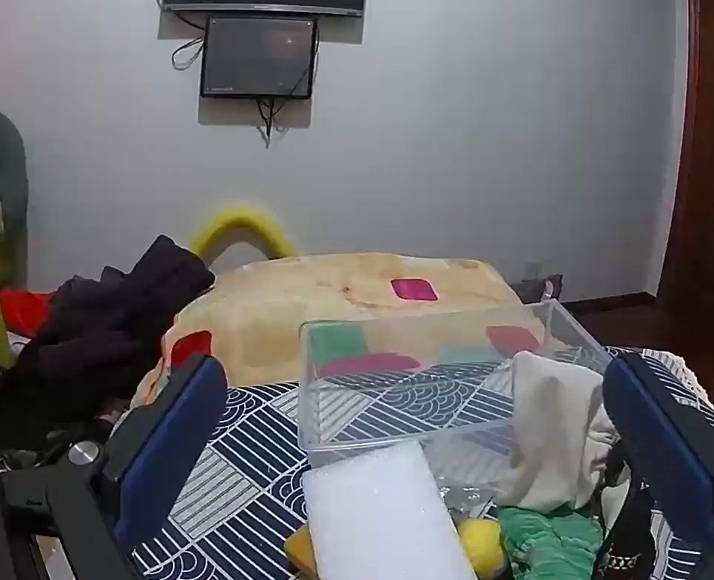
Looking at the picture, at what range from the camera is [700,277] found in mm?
1825

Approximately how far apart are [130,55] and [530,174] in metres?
1.70

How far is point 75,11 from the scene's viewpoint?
48.26 inches

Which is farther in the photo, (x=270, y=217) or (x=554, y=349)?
(x=270, y=217)

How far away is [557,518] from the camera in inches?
9.74

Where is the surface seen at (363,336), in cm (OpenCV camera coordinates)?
(0.6, 4.4, 43.5)

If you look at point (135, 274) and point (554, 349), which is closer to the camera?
point (554, 349)

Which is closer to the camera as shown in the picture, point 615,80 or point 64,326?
point 64,326

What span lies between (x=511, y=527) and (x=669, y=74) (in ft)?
8.19

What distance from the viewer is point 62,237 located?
60.21 inches

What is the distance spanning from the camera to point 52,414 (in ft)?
2.10

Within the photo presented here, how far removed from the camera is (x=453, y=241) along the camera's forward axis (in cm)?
187.5

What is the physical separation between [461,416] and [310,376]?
141mm

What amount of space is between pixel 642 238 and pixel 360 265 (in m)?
1.87

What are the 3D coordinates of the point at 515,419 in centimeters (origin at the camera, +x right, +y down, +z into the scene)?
(9.6, 8.3, 26.6)

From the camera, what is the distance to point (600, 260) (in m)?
2.09

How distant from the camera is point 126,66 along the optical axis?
4.459ft

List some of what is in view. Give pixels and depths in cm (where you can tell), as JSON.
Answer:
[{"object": "white foam block", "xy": [388, 538], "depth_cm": 22.4}, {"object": "green sock", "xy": [553, 572], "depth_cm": 19.4}, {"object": "clear plastic box", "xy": [415, 379]}, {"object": "yellow sponge", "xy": [485, 546], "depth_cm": 23.7}, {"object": "white cloth", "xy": [555, 438], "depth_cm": 25.8}, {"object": "patchwork blanket", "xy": [340, 297], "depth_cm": 86.0}]
